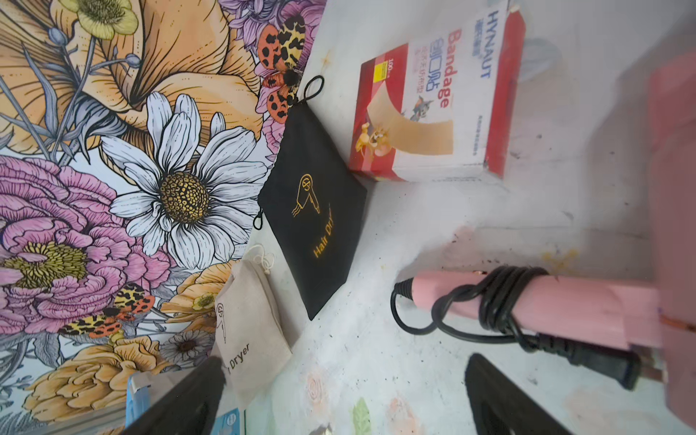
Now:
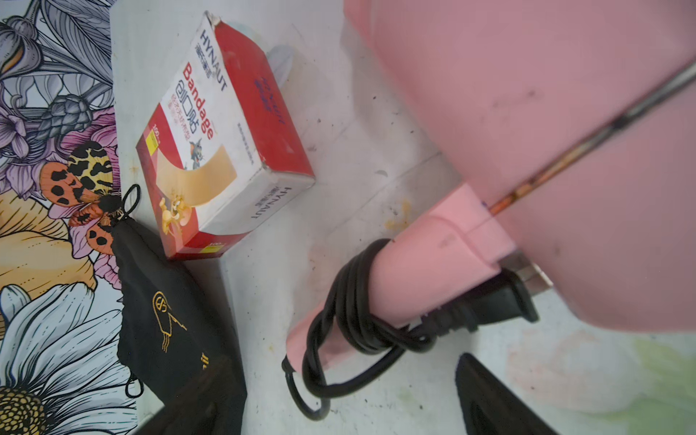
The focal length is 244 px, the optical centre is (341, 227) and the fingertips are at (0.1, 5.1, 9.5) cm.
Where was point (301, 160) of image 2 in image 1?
[502, 161]
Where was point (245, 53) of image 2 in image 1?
[517, 46]
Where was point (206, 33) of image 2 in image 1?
[497, 15]
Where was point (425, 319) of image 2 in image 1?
[541, 336]
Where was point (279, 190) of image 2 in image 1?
[473, 178]
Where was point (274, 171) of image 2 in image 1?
[487, 170]
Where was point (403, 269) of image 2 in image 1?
[556, 302]
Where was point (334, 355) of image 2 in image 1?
[451, 311]
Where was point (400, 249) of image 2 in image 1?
[562, 290]
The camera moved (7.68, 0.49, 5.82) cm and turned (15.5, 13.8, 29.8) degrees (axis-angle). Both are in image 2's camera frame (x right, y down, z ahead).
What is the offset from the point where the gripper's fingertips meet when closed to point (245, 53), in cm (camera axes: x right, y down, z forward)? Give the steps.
Match in image 1: (517, 46)
Lens distortion: small
With the camera's turn undone = (517, 46) rotated by (-15.5, -13.8, -29.8) degrees = (353, 107)
Parallax in x = 353 - 245 = 108 px
Pixels from centre = 353 - 341 = 12 px
Depth = (focal length × move right - pixels from centre × move ahead) / parallax = (244 × 7.68 - 12 × 5.82) / 108 = (1873.92 - 69.84) / 108 = 1804.08 / 108 = 16.7 cm
Right of the camera ≈ -6.6 cm
Down from the camera ≈ -11.1 cm
Offset = (right, down, depth) - fingertips = (-6.6, -11.1, 16.7) - (0.1, 5.1, 9.5) = (-6.7, -16.2, 7.2) cm
Between the fingers? no
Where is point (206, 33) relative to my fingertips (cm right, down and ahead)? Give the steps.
Match in image 1: (497, 15)
Lens distortion: small
With the camera's turn undone = (497, 15) rotated by (-15.5, -13.8, -29.8) degrees = (328, 94)
Parallax in x = 328 - 206 = 122 px
Pixels from centre = 328 - 341 = -13 px
Depth = (focal length × move right - pixels from centre × move ahead) / parallax = (244 × 7.68 - (-13) × 5.82) / 122 = (1873.92 - (-75.66)) / 122 = 1949.58 / 122 = 16.0 cm
Right of the camera ≈ -8.8 cm
Down from the camera ≈ -11.9 cm
Offset = (right, down, depth) - fingertips = (-8.8, -11.9, 16.0) - (0.1, 5.1, 9.5) = (-8.9, -17.0, 6.5) cm
Between the fingers? no
